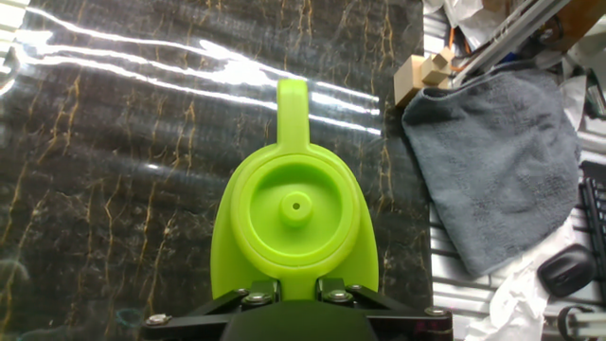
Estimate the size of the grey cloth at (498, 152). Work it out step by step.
True span ≈ 27.1 cm
Edge pixels: (470, 82), (535, 243)
Span in the image = √((535 − 470)² + (243 − 82)²) = 174 px
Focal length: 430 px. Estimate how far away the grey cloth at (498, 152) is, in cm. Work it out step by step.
Depth = focal length × true span ÷ span in the image = 430 × 27.1 ÷ 174 = 67.0 cm
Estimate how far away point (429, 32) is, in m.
0.789
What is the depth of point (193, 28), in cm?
64.5
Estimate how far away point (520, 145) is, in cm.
71.2
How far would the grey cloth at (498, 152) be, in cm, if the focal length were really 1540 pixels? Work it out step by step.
Depth = focal length × true span ÷ span in the image = 1540 × 27.1 ÷ 174 = 239.9 cm
